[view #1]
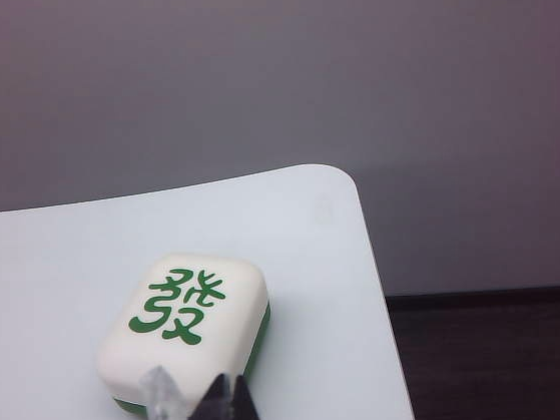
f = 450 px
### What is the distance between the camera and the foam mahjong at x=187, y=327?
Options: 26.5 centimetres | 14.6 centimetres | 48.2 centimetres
26.5 centimetres

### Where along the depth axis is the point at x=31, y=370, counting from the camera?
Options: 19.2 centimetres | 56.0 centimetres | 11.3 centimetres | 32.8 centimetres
32.8 centimetres

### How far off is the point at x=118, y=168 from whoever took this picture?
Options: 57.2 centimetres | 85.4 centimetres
85.4 centimetres

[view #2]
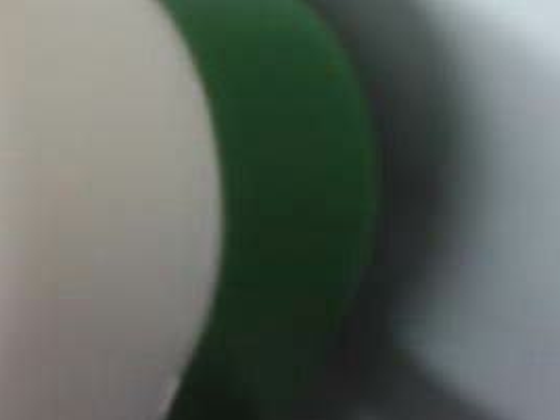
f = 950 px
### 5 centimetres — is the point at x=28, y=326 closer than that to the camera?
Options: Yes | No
No

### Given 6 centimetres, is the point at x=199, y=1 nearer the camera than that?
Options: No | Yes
No

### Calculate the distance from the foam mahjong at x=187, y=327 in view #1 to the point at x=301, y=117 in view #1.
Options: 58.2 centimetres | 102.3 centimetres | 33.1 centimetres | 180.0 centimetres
58.2 centimetres

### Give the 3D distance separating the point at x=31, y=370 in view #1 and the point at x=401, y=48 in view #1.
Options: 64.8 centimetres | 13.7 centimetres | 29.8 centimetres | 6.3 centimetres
64.8 centimetres

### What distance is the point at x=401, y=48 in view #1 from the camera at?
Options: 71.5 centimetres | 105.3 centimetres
71.5 centimetres

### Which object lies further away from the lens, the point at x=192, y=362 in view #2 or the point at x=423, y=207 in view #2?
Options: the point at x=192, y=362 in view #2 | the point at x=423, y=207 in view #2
the point at x=423, y=207 in view #2

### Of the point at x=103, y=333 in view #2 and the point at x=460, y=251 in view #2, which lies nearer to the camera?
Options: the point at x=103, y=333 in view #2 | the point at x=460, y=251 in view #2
the point at x=103, y=333 in view #2

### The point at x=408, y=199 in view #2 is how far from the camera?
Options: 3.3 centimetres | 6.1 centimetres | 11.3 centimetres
11.3 centimetres

